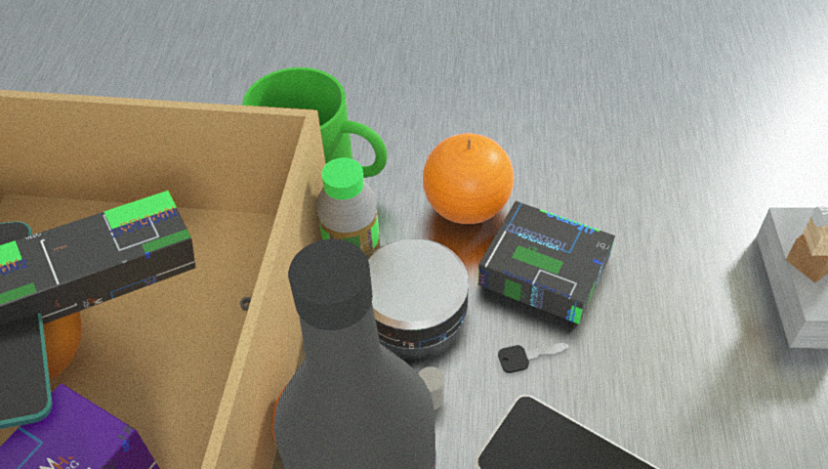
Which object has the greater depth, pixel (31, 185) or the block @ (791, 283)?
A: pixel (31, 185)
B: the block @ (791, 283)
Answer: A
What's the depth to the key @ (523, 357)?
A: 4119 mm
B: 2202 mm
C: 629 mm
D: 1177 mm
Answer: C
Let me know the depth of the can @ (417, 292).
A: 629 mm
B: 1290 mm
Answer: A
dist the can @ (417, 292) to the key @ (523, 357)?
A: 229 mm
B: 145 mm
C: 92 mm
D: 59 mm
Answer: C
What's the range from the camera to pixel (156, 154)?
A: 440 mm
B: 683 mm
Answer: B
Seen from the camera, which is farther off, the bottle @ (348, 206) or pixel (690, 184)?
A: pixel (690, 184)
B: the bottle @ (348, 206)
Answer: A
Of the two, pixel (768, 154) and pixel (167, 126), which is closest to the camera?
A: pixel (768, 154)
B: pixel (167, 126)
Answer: B
